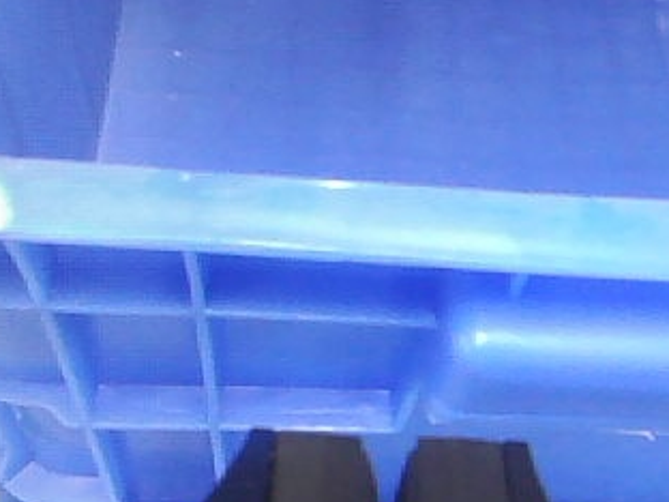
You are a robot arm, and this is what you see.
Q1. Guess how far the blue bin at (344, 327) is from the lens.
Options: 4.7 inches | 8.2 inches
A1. 8.2 inches

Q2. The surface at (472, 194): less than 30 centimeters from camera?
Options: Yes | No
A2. Yes

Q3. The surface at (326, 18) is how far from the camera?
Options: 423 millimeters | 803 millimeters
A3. 423 millimeters

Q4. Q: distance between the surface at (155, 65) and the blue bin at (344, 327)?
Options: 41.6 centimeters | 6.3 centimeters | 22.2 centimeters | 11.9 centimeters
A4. 22.2 centimeters

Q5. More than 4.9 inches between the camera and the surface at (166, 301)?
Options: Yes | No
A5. Yes

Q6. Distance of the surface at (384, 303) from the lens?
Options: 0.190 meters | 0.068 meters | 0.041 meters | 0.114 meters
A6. 0.190 meters

